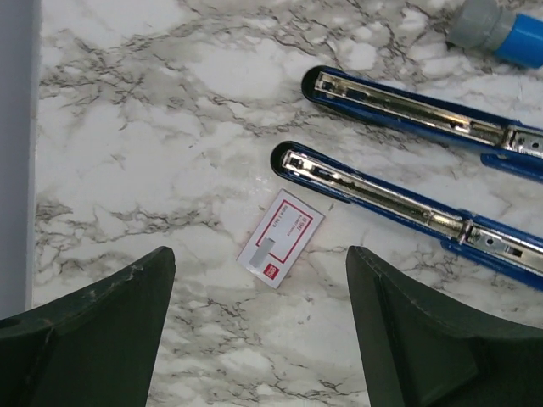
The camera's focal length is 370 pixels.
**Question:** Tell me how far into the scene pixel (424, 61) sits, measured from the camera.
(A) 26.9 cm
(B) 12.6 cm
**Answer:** A

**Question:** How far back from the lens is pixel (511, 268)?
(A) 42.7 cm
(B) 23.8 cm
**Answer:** B

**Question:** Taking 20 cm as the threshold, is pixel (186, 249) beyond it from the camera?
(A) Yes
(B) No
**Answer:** A

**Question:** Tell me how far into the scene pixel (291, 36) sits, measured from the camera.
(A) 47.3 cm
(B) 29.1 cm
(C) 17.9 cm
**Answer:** B

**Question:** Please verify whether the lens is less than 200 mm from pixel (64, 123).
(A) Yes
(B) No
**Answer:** B

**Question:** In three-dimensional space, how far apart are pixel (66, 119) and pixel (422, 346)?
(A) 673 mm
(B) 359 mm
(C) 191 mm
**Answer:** B

